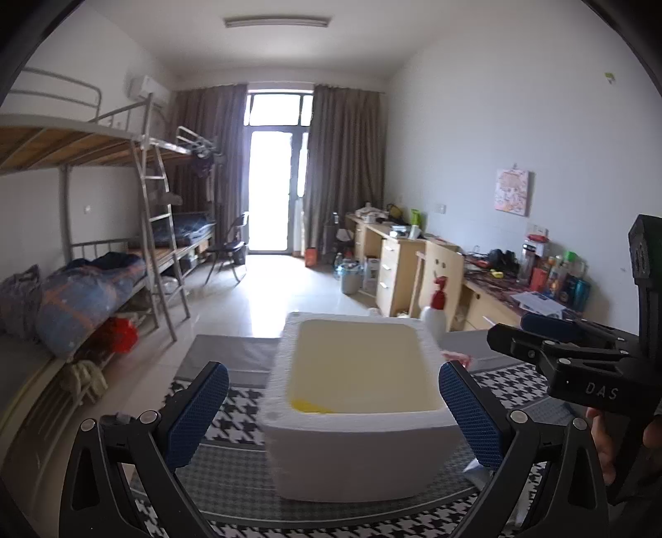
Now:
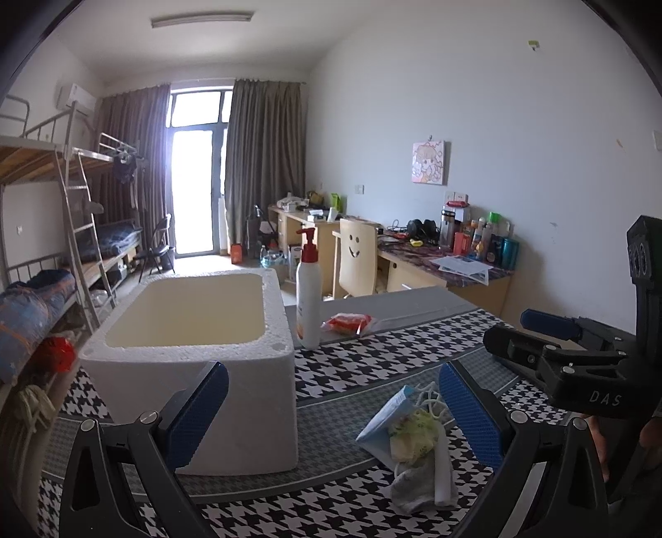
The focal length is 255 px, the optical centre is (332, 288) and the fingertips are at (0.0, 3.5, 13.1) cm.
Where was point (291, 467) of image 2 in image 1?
[413, 494]
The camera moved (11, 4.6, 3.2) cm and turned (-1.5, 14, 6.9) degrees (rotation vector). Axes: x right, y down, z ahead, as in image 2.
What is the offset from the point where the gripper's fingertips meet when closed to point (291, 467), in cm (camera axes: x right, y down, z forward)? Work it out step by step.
Match in image 1: (413, 494)
Lens distortion: too large to triangulate
Depth ≈ 21.0 cm
Right of the camera ≈ -4.2 cm
Down from the camera ≈ 18.1 cm
From the fingertips = (right, down, depth) − fingertips = (-4.2, 18.1, 21.0) − (0.0, 3.5, 13.1) = (-4.2, 14.6, 7.9) cm
Is that point where the fingertips would close? no
